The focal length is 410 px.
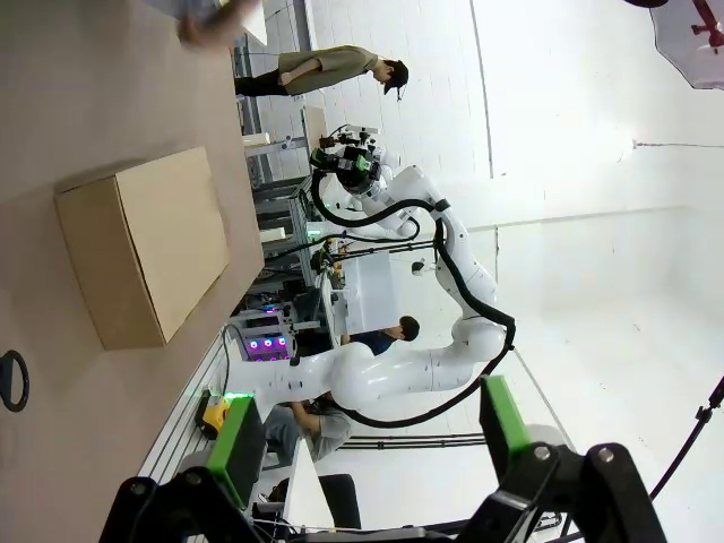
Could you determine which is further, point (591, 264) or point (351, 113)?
point (591, 264)

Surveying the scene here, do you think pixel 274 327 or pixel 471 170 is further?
pixel 471 170

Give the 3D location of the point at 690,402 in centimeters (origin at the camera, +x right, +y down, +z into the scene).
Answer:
(303.5, 115.1, 278.4)

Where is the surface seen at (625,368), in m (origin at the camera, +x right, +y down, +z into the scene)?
(2.653, 0.915, 3.481)

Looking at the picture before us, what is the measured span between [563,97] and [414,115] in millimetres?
1611

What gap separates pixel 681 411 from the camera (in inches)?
108.15

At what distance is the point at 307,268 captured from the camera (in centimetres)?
256.6

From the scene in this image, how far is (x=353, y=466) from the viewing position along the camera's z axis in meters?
2.890

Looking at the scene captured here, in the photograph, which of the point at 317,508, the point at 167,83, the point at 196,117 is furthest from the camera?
the point at 317,508

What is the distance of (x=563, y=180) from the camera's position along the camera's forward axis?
398.5 cm

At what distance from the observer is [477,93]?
366.1 cm

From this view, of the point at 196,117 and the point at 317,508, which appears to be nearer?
the point at 196,117

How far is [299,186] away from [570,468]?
2.596 metres

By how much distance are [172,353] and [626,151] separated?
15.623 ft

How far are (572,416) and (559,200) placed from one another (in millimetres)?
2291

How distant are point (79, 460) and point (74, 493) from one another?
3.6 cm

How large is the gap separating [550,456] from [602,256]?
507.4 cm

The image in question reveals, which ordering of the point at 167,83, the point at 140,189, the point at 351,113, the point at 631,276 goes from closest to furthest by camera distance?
the point at 140,189 < the point at 167,83 < the point at 351,113 < the point at 631,276

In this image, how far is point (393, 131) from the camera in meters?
3.864

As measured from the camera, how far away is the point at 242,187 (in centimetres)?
95.0

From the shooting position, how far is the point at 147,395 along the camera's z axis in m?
0.463

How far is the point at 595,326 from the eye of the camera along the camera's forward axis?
164.83 inches

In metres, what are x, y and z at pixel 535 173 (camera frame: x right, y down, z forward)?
(1.829, -1.100, 3.976)
